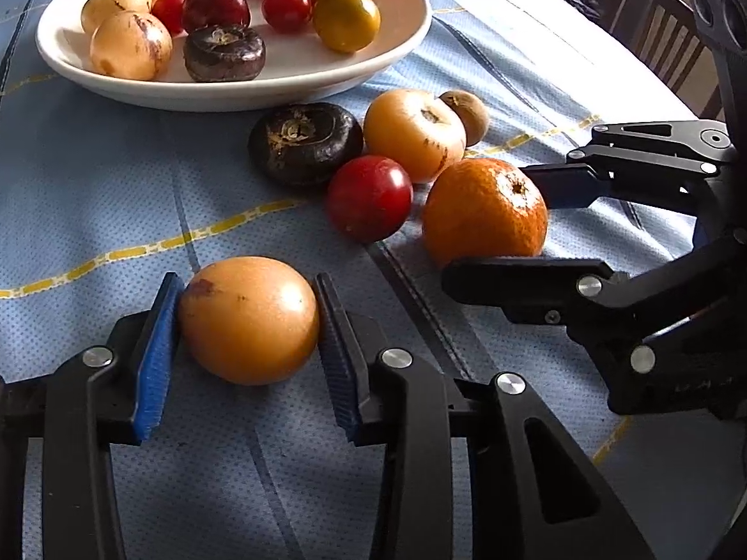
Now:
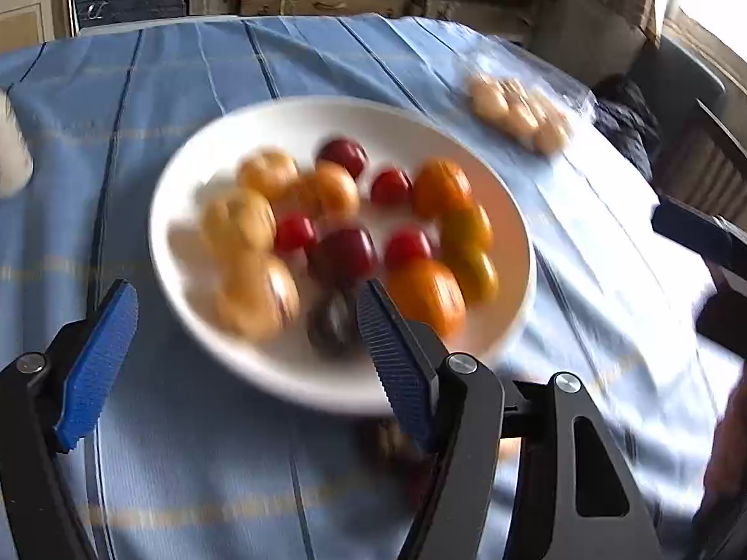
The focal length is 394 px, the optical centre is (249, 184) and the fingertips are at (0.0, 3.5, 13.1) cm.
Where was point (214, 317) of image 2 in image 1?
[89, 66]
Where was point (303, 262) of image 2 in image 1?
[183, 32]
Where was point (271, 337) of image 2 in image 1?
[144, 73]
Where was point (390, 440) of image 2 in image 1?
[279, 131]
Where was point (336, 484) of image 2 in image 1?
[230, 209]
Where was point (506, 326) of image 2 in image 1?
[393, 48]
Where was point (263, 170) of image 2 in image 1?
out of view
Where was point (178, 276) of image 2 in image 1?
[62, 53]
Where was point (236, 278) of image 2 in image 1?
[107, 28]
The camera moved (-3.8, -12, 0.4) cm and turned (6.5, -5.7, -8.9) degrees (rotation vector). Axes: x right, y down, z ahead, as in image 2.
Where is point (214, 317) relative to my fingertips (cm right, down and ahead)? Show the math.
Match in image 1: (89, 66)
Lens distortion: too large to triangulate
Estimated depth ≈ 19.7 cm
Right of the camera ≈ -1.8 cm
Down from the camera ≈ 7.0 cm
From the fingertips = (right, down, depth) - fingertips = (-1.8, 7.0, 19.7) - (0.0, 3.5, 13.1) = (-1.8, 3.5, 6.6) cm
Between the fingers? no
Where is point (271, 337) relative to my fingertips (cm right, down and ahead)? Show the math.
Match in image 1: (144, 73)
Lens distortion: small
Without the rotation = (144, 73) rotated by (-6.5, 5.7, 8.9) degrees = (201, 110)
Parallax in y = 110 - 337 = -227 px
Pixels from centre = 110 - 184 = -74 px
Depth = (focal length · move down - pixels from centre · move ahead) / parallax = (394 · (-12) - (-74) · 0.4) / (-227) = (-4728 - (-29.6)) / (-227) = -4698.4 / (-227) = 20.7 cm
Right of the camera ≈ 1.2 cm
Down from the camera ≈ 8.5 cm
From the fingertips = (right, down, depth) - fingertips = (1.2, 8.5, 20.7) - (0.0, 3.5, 13.1) = (1.2, 5.0, 7.6) cm
Between the fingers? no
